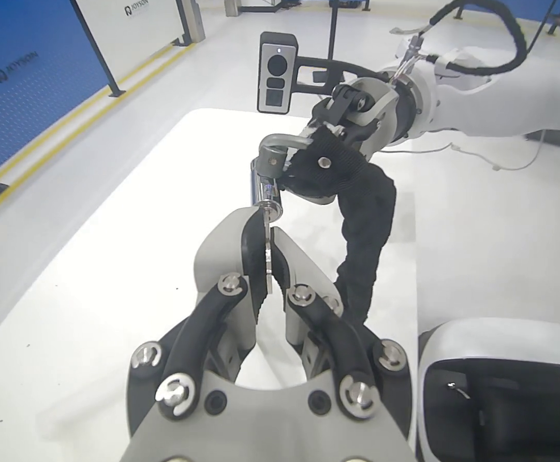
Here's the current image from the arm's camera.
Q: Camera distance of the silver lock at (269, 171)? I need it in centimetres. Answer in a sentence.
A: The camera is separated from the silver lock at (269, 171) by 14.9 cm.
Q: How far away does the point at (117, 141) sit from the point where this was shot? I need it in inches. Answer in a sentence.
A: The point at (117, 141) lies at roughly 80.1 in from the camera.
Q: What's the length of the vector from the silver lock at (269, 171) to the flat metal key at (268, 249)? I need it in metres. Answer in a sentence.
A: The silver lock at (269, 171) and the flat metal key at (268, 249) are 0.055 m apart.
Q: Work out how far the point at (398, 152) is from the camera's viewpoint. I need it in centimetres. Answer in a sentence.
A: The distance between the lens and the point at (398, 152) is 51.7 cm.
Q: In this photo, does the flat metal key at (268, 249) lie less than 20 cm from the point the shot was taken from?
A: yes
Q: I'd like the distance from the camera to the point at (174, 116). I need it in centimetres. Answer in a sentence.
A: In this image, the depth of the point at (174, 116) is roughly 218.5 cm.
